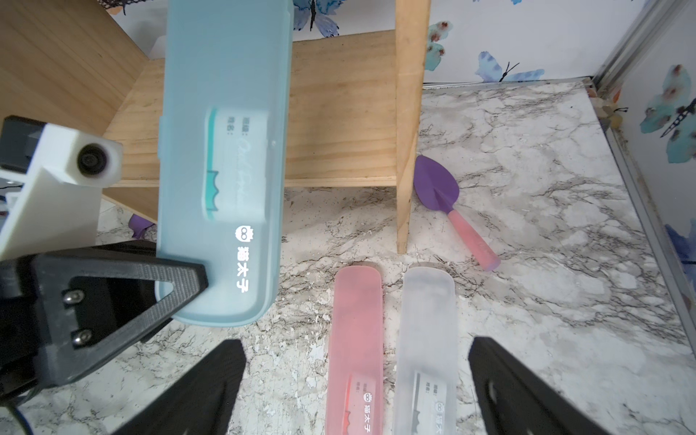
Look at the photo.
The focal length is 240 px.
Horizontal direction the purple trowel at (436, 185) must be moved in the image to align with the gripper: left.
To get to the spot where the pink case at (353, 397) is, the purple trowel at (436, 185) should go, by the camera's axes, 150 millimetres left, 277 millimetres down and 113 millimetres back.
